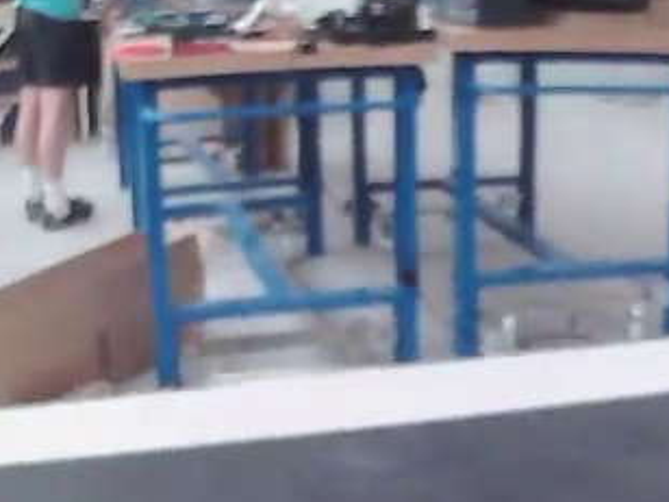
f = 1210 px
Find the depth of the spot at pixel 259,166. 542.5 cm
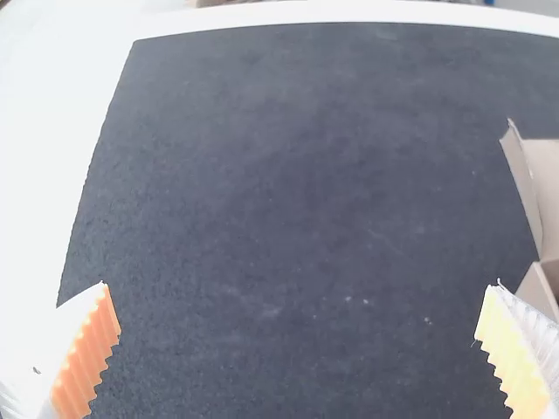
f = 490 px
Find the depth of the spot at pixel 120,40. 84.0 cm
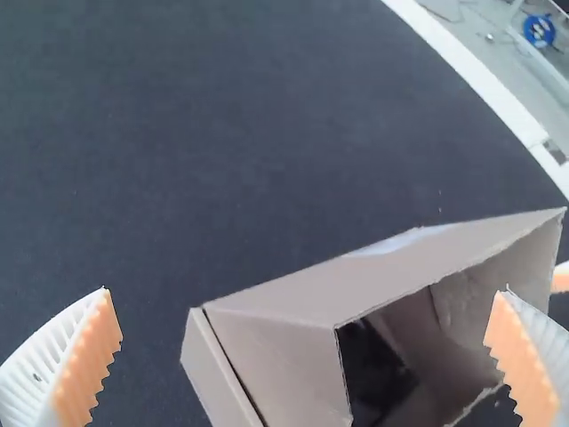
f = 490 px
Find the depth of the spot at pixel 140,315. 32.9 cm
